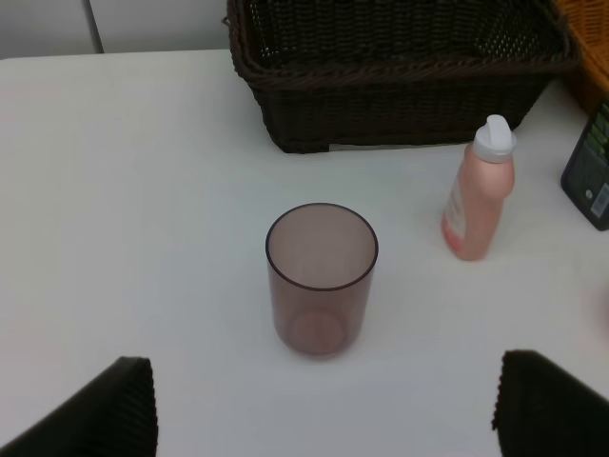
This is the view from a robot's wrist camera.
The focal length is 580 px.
Give me the depth of pixel (306, 397).
Roughly 15.5 inches from the viewpoint.
What's the range from the camera to pixel (509, 422)?
Looks like 4.5 inches.
Estimate how far from the lens pixel (490, 327) is.
17.0 inches or so.
What's the depth to pixel (449, 281)?
The camera is 18.1 inches from pixel (449, 281).
